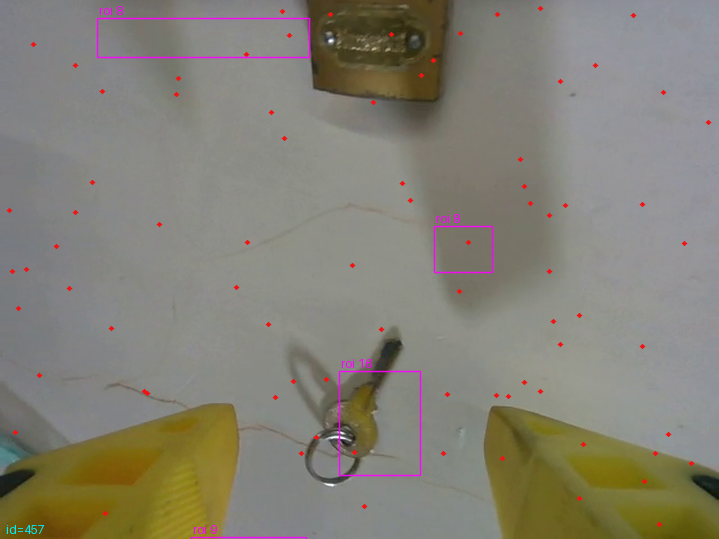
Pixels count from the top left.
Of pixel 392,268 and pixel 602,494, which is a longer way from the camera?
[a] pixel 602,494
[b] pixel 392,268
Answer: b
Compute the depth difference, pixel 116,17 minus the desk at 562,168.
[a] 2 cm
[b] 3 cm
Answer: b
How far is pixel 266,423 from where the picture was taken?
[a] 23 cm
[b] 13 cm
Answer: b
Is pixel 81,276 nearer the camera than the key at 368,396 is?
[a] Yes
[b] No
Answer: b
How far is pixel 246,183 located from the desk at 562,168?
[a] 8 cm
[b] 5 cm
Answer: a
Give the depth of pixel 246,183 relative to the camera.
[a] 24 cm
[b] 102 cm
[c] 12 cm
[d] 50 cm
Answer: c
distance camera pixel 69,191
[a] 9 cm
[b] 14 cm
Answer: b
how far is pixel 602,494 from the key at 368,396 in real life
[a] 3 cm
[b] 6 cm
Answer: b
